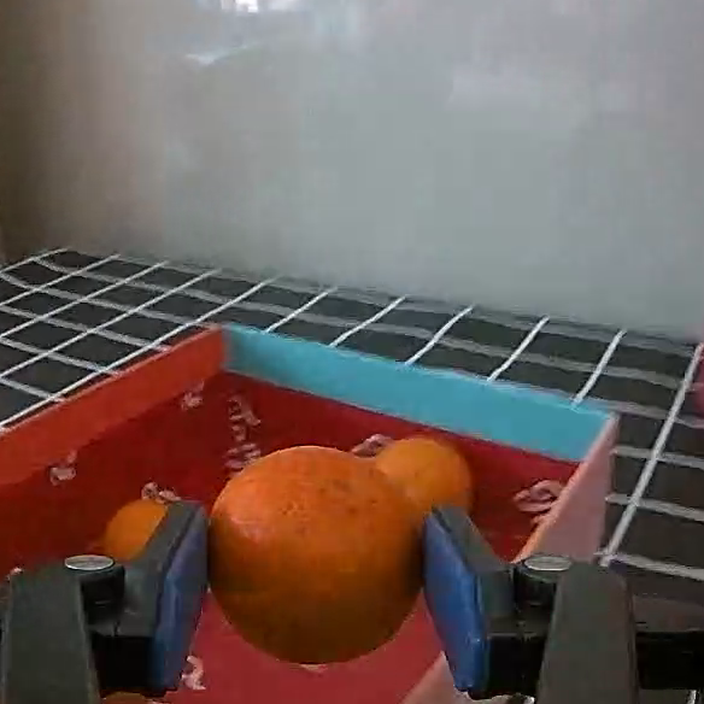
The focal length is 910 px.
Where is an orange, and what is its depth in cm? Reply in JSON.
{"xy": [315, 543], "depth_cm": 11.3}
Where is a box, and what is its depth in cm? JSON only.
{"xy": [168, 429], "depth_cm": 34.8}
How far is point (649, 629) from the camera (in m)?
0.083
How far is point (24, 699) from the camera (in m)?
0.068
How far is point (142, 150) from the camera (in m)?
0.680
